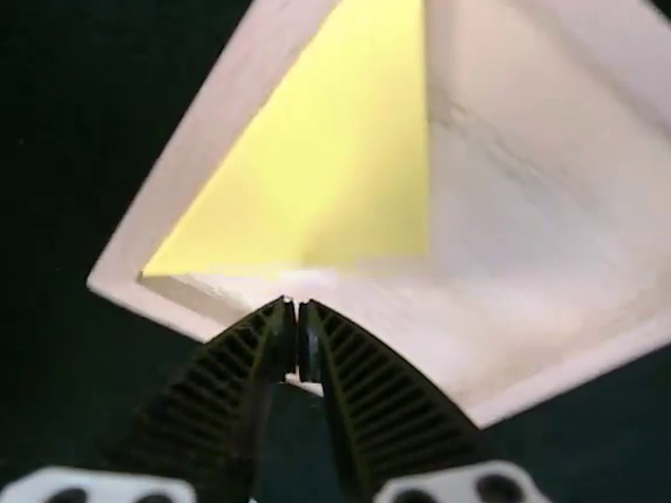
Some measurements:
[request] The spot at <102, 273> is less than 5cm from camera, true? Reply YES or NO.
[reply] NO
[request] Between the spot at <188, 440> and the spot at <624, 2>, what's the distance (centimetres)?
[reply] 10cm
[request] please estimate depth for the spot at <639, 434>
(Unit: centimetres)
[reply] 18cm
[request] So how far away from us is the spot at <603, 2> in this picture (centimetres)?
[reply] 8cm
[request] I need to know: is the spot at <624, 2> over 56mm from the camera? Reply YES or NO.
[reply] YES
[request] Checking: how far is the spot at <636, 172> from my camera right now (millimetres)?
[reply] 108mm
